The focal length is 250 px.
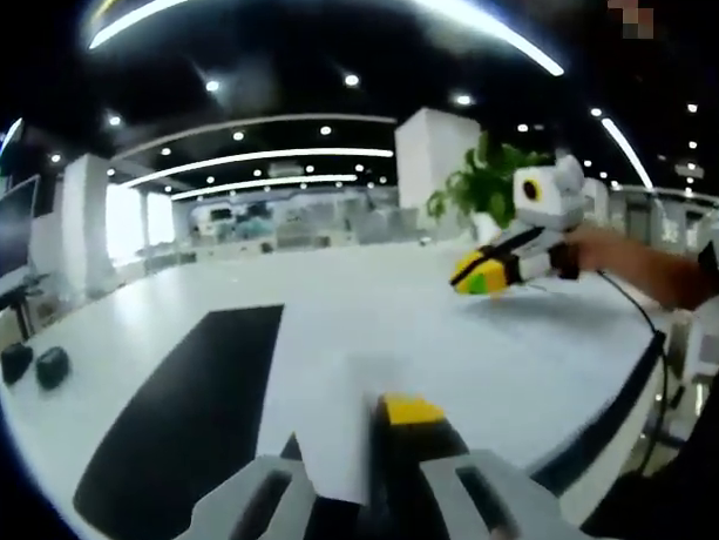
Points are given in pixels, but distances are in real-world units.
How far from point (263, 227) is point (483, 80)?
4.982 metres

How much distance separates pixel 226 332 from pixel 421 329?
21.0 centimetres

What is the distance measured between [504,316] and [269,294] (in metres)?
0.354

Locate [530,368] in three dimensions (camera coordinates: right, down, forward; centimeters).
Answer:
(12.4, 7.0, 14.0)

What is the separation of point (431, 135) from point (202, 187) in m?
5.010

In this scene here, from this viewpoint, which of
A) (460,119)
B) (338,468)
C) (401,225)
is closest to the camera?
(338,468)

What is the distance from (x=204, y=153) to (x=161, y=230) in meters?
2.256

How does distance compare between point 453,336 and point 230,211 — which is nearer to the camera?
point 453,336

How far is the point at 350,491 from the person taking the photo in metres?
0.072

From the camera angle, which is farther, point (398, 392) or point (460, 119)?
point (460, 119)

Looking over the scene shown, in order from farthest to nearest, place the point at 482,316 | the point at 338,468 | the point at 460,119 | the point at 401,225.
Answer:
the point at 460,119
the point at 401,225
the point at 482,316
the point at 338,468

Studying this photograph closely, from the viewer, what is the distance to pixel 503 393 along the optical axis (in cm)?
12.1

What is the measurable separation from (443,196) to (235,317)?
0.643 metres

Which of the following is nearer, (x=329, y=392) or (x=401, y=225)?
(x=329, y=392)

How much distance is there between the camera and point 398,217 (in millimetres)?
2586

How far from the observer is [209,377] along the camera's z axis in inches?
6.24

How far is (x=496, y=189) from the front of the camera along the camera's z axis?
1.753ft

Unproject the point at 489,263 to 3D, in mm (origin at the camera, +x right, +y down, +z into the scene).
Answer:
(131, -7, 228)

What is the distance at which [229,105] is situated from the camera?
2716 millimetres

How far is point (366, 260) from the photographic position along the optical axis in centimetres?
70.2

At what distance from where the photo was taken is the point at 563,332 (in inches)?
7.00

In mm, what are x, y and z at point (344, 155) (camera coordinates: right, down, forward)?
(-349, -2520, 5099)

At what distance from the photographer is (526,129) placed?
3.213 m
